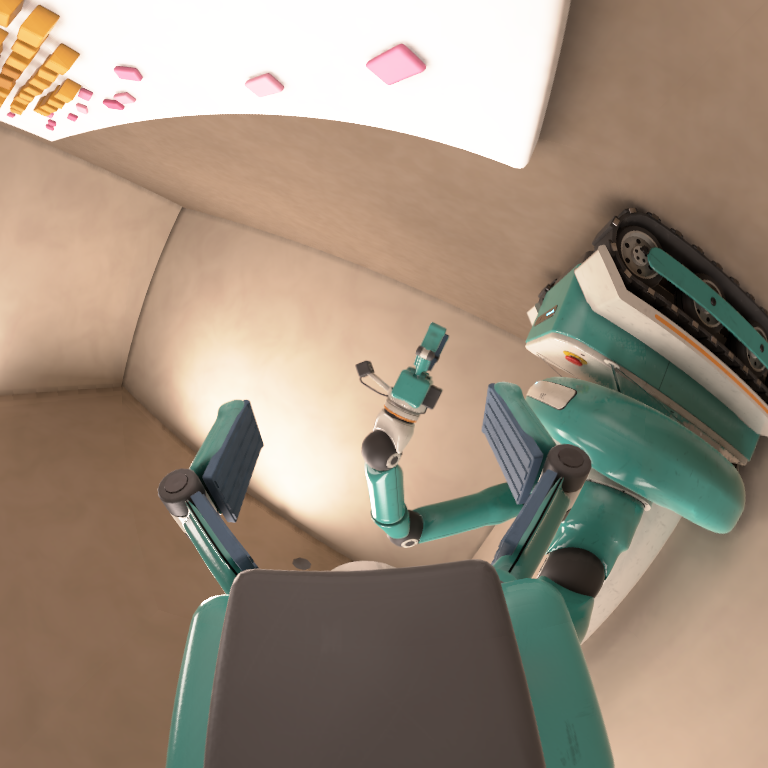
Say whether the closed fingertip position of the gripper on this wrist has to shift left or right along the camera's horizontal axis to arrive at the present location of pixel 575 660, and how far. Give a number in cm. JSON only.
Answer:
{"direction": "right", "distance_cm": 3.6}

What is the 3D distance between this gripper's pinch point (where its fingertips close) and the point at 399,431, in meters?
0.410

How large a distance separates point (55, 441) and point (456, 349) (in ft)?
9.298

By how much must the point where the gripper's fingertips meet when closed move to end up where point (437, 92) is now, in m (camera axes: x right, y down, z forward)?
(0.063, -0.324, 0.122)

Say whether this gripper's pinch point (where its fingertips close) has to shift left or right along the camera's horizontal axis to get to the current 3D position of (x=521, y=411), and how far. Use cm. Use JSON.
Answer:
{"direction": "right", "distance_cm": 5.4}

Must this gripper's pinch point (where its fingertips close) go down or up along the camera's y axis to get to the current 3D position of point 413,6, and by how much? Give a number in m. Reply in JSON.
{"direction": "up", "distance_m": 0.322}

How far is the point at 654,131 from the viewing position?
0.626ft

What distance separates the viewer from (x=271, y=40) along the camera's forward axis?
0.221 metres

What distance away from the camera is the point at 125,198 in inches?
71.74

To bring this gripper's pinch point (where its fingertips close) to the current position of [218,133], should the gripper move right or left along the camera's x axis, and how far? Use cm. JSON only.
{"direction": "left", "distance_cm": 44.8}

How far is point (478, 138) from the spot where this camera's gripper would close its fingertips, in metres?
0.373

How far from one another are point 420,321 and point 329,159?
1.397 m

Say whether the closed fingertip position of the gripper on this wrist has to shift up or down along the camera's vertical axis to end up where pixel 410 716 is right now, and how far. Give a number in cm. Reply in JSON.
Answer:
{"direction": "down", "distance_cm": 1.6}

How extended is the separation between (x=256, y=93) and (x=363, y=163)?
33.1 cm

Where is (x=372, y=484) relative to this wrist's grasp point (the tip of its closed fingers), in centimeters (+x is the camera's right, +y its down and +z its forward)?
(-1.5, 17.1, 45.6)

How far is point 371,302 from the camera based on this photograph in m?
2.070

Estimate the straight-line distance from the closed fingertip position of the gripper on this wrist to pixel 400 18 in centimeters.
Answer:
33.1

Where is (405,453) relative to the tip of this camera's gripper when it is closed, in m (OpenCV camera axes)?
(0.141, 0.424, 1.929)

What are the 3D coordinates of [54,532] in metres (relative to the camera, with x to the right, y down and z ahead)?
(-1.702, 0.767, 0.992)

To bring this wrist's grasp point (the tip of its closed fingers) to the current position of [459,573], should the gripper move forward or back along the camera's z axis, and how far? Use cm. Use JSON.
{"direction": "back", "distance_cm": 10.4}
